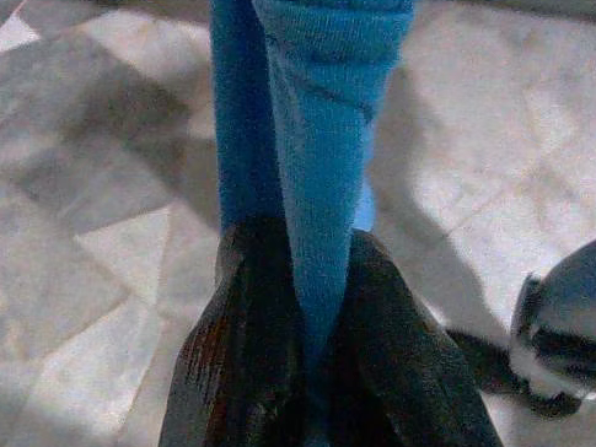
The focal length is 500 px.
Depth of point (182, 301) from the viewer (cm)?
73.5
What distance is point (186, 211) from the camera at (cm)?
79.3
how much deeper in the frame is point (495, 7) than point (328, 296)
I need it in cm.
87.1
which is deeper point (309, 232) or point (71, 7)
point (71, 7)
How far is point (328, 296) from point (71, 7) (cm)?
108.9
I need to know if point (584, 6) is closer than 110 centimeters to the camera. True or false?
true
